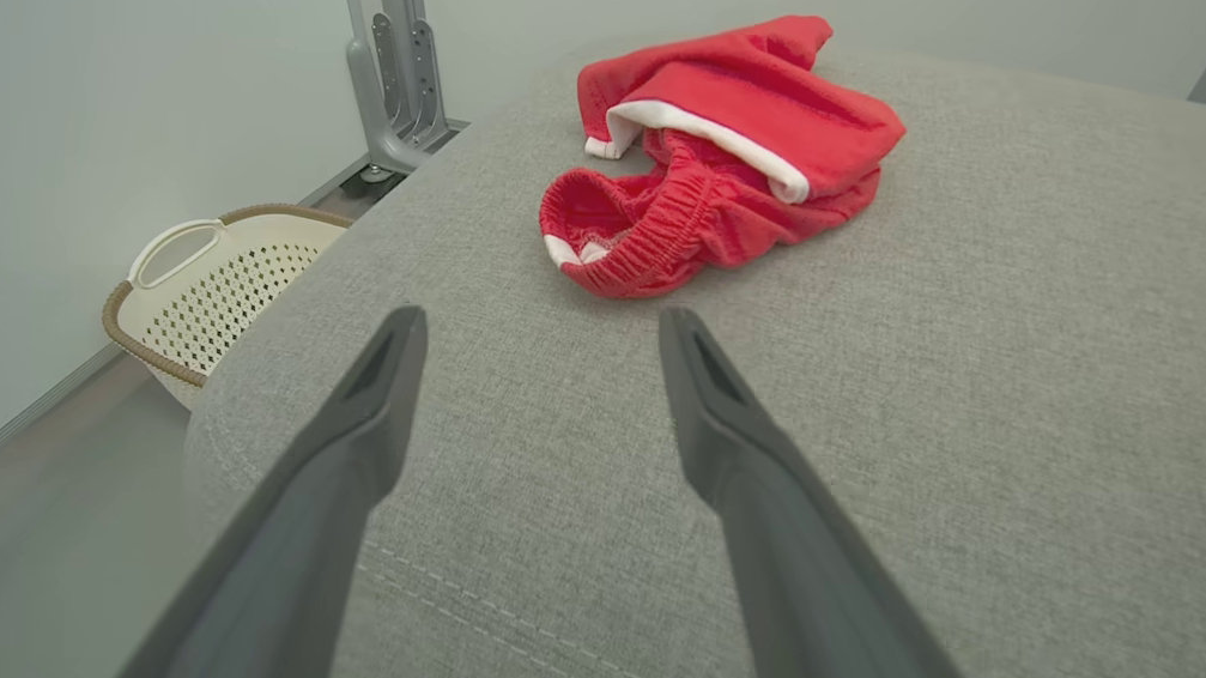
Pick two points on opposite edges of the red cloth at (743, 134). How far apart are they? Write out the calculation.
Physical size ~ 14.5 cm
Endpoints: (540, 211), (855, 92)
Size in pixels = sqrt((855 - 540)**2 + (211 - 92)**2) = 337 px
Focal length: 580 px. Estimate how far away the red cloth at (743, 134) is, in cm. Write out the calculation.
Distance = focal length * physical size / size in pixels = 580 * 14.5 / 337 = 25.0 cm
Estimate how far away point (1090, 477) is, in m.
0.170
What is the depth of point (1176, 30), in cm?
56.1
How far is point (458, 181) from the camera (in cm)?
32.4
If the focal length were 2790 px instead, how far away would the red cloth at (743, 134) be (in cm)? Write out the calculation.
Distance = focal length * physical size / size in pixels = 2790 * 14.5 / 337 = 120.0 cm
